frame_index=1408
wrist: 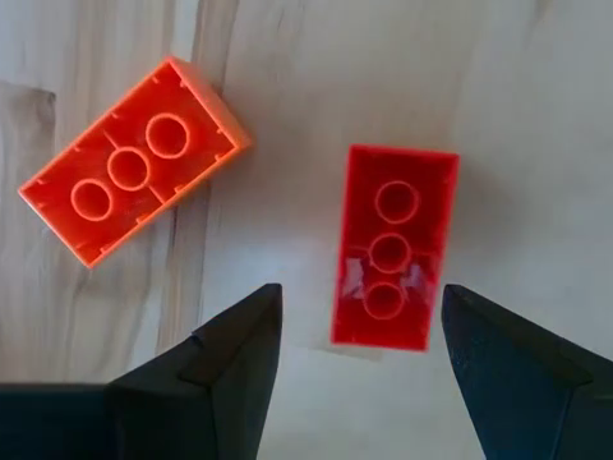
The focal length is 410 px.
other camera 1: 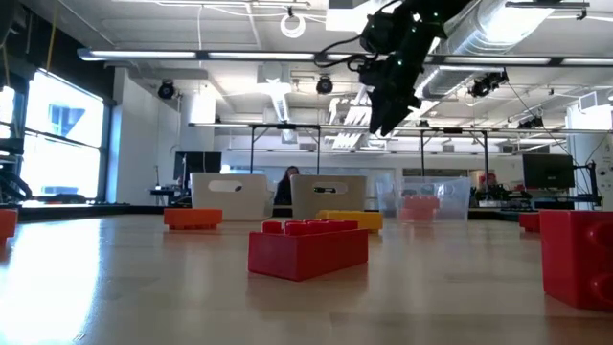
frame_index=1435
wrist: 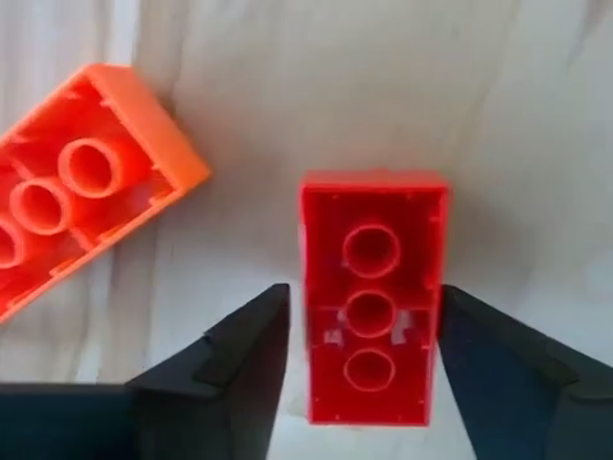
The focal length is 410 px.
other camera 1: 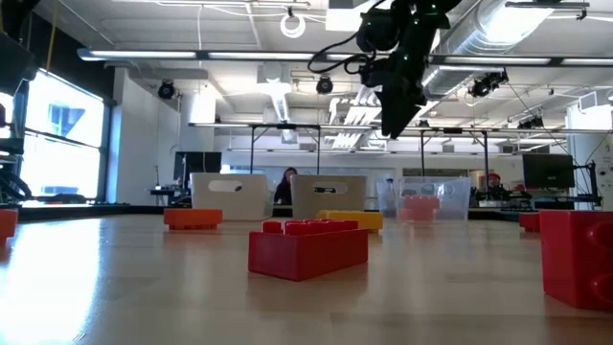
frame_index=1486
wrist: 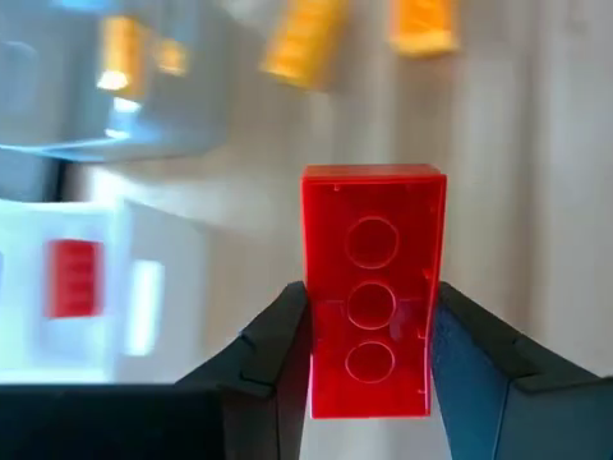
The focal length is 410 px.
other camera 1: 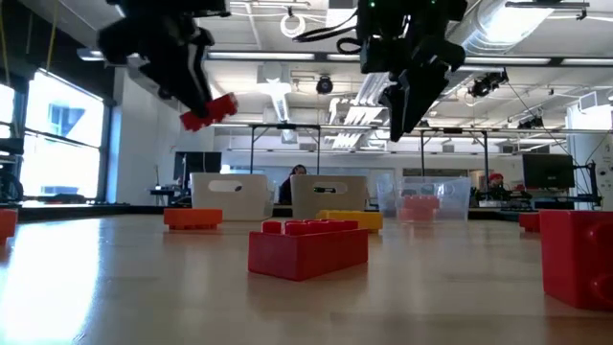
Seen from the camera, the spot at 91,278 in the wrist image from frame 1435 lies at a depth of 12.7 centimeters.
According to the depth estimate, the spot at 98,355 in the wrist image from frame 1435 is 13.6 centimeters from the camera.
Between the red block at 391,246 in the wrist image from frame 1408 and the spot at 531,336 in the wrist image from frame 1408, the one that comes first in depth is the spot at 531,336 in the wrist image from frame 1408.
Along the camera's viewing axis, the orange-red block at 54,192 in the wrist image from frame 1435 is 9.7 centimeters out.
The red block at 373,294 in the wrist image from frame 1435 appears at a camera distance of 9.2 centimeters.
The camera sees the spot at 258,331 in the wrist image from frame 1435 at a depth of 7.7 centimeters.
